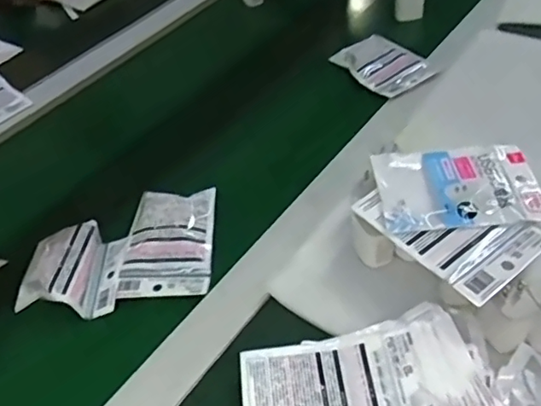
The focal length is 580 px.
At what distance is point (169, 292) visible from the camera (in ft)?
1.82

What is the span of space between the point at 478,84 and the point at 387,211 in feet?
2.04

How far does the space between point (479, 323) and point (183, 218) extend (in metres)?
0.30

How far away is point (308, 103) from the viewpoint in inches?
37.21

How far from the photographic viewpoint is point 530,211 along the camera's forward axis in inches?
18.99

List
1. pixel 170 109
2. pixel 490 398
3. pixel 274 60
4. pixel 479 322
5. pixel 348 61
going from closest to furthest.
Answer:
1. pixel 490 398
2. pixel 479 322
3. pixel 348 61
4. pixel 274 60
5. pixel 170 109

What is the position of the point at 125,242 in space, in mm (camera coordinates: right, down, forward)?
(-153, 42, 607)

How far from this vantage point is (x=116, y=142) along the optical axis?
1109mm

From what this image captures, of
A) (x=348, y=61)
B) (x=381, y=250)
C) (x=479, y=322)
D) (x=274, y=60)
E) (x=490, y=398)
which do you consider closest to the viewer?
(x=490, y=398)

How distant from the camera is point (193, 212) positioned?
604mm

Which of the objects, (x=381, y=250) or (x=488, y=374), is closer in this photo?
(x=488, y=374)

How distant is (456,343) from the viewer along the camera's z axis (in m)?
0.45

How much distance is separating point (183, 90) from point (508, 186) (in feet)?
2.39

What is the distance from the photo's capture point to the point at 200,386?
458 mm

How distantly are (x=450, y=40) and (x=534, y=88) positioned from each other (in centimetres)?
18.6

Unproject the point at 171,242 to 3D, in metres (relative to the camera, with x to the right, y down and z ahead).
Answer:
(-0.099, 0.040, 0.583)

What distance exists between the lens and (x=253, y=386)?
450 mm

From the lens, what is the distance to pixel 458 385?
0.42 meters

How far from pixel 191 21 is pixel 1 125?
40.6 centimetres

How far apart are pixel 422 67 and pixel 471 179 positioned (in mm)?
304

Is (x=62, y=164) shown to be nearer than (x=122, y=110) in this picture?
Yes

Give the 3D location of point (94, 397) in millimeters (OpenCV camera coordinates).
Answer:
(-172, 189, 563)

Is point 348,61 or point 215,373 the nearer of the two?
point 215,373
